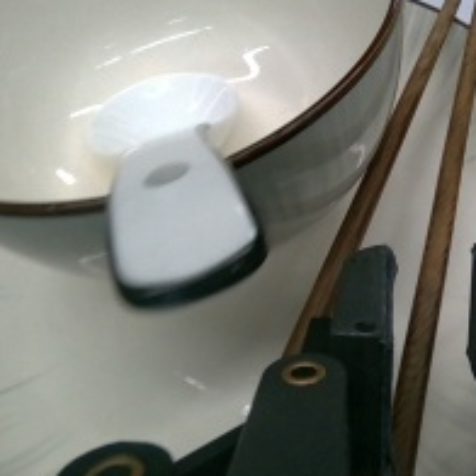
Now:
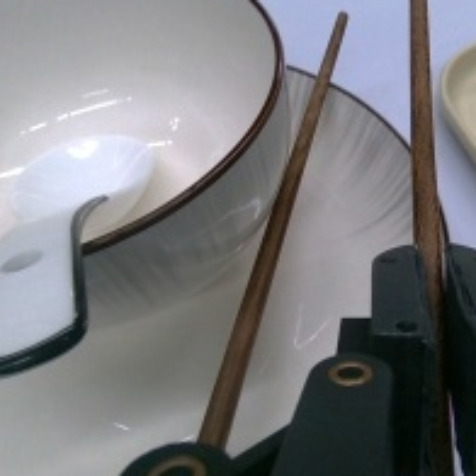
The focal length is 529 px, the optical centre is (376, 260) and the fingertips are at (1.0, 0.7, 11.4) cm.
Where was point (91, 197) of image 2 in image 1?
[194, 126]
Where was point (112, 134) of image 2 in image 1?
[188, 71]
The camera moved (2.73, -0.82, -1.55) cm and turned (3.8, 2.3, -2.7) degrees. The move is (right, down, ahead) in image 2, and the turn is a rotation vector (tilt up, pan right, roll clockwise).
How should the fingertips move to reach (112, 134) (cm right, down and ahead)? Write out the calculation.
In image 1: (188, 71)
Lens distortion: small
With the camera's turn undone = (188, 71) rotated by (-3.8, -2.3, 2.7) degrees = (176, 98)
Shift in x = 176 - 112 = 64 px
Pixels from centre = 176 - 376 = -200 px
Depth = (focal length × move right - pixels from centre × move ahead) / shift = (529 × 2.73 - (-200) × (-1.55)) / 64 = (1444.17 - 310) / 64 = 1134.17 / 64 = 17.7 cm
Right of the camera = (x - centre x) × depth / focal length = (112 - 376) × 17.7 / 529 = -8.8 cm
Down from the camera = (y - centre y) × depth / focal length = (134 - 260) × 17.7 / 529 = -4.2 cm
From the fingertips = (right, down, depth) - fingertips = (-8.8, -4.2, 17.7) - (1.0, 0.7, 11.4) = (-9.8, -4.9, 6.3) cm
Between the fingers? no
